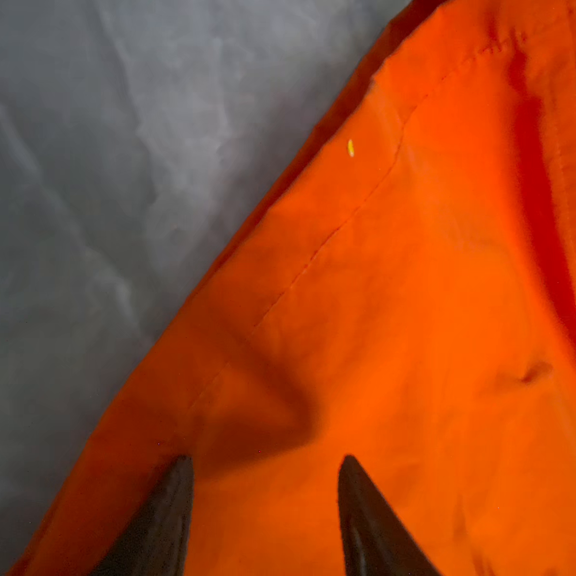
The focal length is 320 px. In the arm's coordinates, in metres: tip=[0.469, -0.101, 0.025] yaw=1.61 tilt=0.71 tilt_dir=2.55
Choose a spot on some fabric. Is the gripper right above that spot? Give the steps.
Fabric: pixel (402, 325)
Spot straight below the gripper: (249, 464)
Error right in the picture ≈ 0.059 m
Error up in the picture ≈ 0.041 m
Picture right, in the arm's axes = (cos(yaw), sin(yaw)) = (cos(1.61), sin(1.61)) = (-0.039, 0.999)
Picture up, in the arm's axes = (-sin(yaw), cos(yaw)) = (-0.999, -0.039)
Move = error right × picture right + error up × picture up = 0.059 × (-0.039, 0.999) + 0.041 × (-0.999, -0.039) = (-0.043, 0.057) m
Goal = tip + move = (0.469, -0.101) + (-0.043, 0.057) = (0.426, -0.044) m
Distance to move = √((-0.043)² + 0.057²) = 0.071 m
Lined up (within 0.02 m)? 0.071 ≥ 0.02, so no
